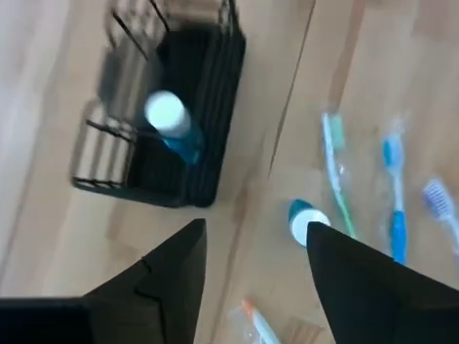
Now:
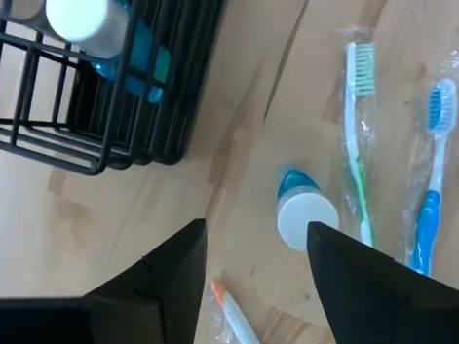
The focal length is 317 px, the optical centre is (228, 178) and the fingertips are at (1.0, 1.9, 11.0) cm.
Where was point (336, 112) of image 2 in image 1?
[321, 161]
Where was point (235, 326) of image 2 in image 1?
[263, 335]
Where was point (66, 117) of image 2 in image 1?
[126, 178]
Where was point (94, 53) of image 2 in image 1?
[170, 135]
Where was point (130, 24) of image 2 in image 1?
[193, 118]
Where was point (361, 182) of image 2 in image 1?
[345, 208]
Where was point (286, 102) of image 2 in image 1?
[285, 158]
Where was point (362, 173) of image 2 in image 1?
[345, 202]
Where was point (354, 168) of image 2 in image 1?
[339, 198]
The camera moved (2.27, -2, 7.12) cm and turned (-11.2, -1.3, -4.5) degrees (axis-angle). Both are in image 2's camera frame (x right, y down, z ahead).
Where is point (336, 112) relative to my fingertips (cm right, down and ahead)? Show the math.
In image 1: (321, 161)
Lens distortion: small
Without the rotation = (321, 161) rotated by (11.2, 1.3, 4.5) degrees = (335, 105)
Parallax in y = 105 − 112 = -7 px, too small to triangulate
Estimated depth ≈ 19.8 cm
Right of the camera = (x − centre x) × depth / focal length = (336 − 228) × 19.8 / 317 = 6.7 cm
Down from the camera = (y − centre y) × depth / focal length = (112 − 178) × 19.8 / 317 = -4.1 cm
From the fingertips = (right, down, depth) − fingertips = (6.7, -4.1, 19.8) − (1.0, 1.9, 11.0) = (5.7, -6.0, 8.8) cm
Between the fingers? no
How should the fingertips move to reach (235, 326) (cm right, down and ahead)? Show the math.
In image 1: (263, 335)
Lens distortion: small
Without the rotation = (263, 335) rotated by (11.2, 1.3, 4.5) degrees = (258, 266)
Parallax in y = 266 − 326 = -60 px
Pixels from centre = 266 − 178 = 88 px
Depth = (focal length × move down − pixels from centre × move ahead) / parallax = (317 × (-2) − 88 × 7.12) / (-60) = (-634 − 626.56) / (-60) = -1260.56 / (-60) = 21.0 cm
Right of the camera = (x − centre x) × depth / focal length = (235 − 228) × 21.0 / 317 = 0.5 cm
Down from the camera = (y − centre y) × depth / focal length = (326 − 178) × 21.0 / 317 = 9.8 cm
From the fingertips = (right, down, depth) − fingertips = (0.5, 9.8, 21.0) − (1.0, 1.9, 11.0) = (-0.5, 7.9, 10.0) cm
Between the fingers? no
